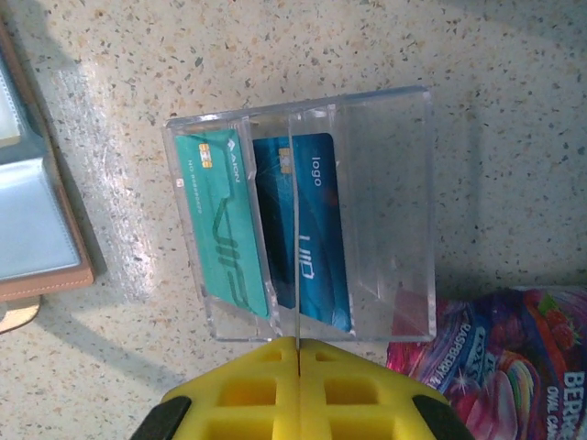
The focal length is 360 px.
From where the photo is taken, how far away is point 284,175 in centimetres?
15.3

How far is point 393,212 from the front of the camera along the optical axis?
7.89 inches

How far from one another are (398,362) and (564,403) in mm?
90

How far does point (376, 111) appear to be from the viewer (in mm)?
185

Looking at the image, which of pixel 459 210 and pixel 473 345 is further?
pixel 459 210

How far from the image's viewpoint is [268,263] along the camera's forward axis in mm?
160

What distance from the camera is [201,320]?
0.220m

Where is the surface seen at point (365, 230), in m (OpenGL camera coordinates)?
(0.040, -0.004, -0.203)

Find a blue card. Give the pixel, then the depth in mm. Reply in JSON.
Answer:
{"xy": [307, 230], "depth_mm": 154}

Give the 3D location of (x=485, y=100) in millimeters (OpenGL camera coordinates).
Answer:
(99, 64, -184)

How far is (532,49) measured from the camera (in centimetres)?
17.7

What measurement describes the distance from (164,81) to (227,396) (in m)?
0.164

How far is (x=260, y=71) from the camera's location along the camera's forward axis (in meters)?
0.180

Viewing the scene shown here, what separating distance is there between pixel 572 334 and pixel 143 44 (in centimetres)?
26.5

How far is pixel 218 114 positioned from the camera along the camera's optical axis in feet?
0.572

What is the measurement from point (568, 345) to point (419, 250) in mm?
88

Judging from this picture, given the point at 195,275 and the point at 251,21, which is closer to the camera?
the point at 251,21
